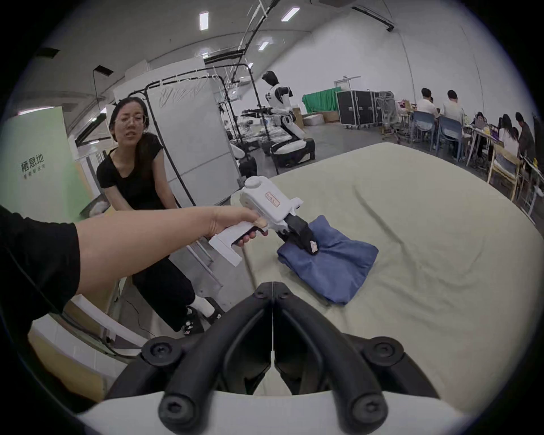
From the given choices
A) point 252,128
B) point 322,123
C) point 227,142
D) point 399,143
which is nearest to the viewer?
point 227,142

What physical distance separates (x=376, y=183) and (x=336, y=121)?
24.400ft

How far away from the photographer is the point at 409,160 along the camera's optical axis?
774 mm

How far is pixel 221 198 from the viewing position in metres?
1.840

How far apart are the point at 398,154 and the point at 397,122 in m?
2.741

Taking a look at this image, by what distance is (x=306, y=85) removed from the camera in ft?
21.798

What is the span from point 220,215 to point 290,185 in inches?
22.54

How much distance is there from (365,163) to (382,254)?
2.324 ft

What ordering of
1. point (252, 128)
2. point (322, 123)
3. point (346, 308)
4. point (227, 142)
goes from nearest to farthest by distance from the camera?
point (346, 308), point (227, 142), point (252, 128), point (322, 123)

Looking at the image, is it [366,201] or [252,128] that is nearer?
[366,201]

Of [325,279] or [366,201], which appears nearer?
[325,279]

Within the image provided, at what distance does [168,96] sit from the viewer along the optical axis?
1022mm

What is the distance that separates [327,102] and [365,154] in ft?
25.719

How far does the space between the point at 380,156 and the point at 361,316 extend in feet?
3.503

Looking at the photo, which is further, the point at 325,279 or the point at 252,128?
the point at 252,128

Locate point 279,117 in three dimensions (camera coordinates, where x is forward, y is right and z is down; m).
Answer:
(2.095, 0.117, -1.494)

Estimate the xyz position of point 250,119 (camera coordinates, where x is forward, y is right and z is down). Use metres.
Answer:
(4.066, -0.629, -2.813)

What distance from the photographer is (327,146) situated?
3.094 m

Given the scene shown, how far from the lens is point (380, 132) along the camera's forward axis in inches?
140.70

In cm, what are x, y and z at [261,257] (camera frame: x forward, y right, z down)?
(48.7, -3.3, 12.2)

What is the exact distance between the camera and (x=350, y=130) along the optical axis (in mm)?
4264

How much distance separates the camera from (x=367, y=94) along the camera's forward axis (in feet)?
11.488

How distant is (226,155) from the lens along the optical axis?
1.695 meters
